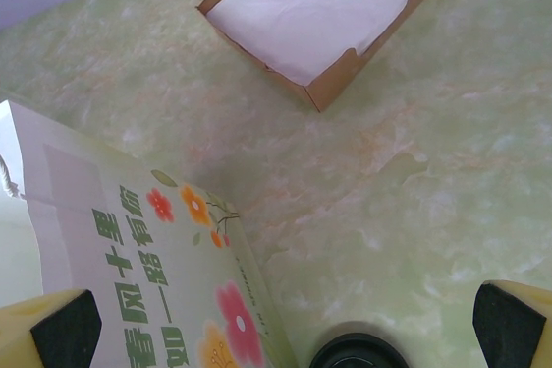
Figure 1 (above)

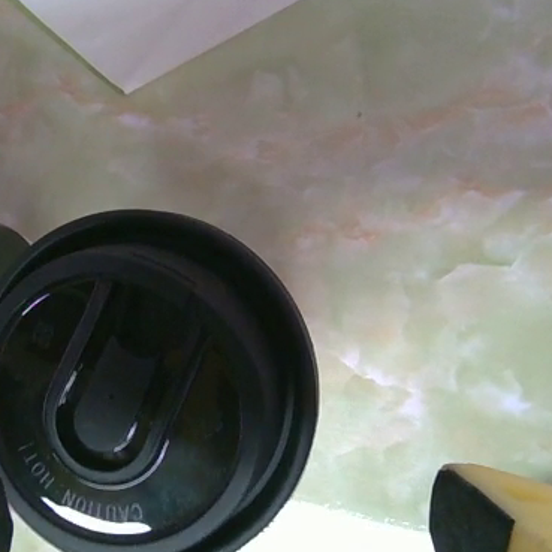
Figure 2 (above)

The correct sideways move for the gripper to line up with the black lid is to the left.
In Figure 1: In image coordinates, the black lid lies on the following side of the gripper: right.
